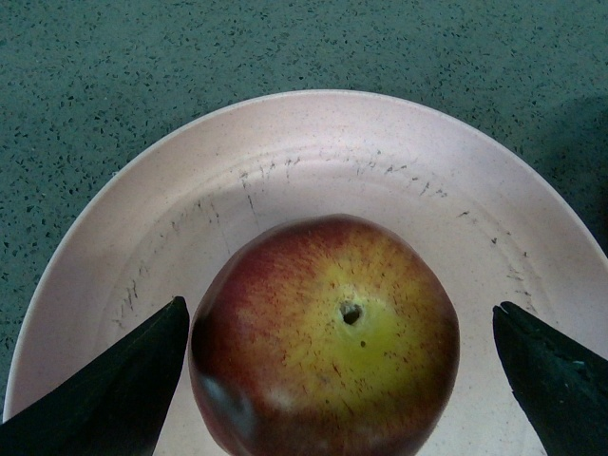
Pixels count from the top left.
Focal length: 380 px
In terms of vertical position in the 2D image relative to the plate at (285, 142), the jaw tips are further down.
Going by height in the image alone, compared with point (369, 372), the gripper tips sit higher.
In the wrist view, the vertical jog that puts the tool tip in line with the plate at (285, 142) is 19 mm up.
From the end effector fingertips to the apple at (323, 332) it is 17 mm.
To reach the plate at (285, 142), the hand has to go left.
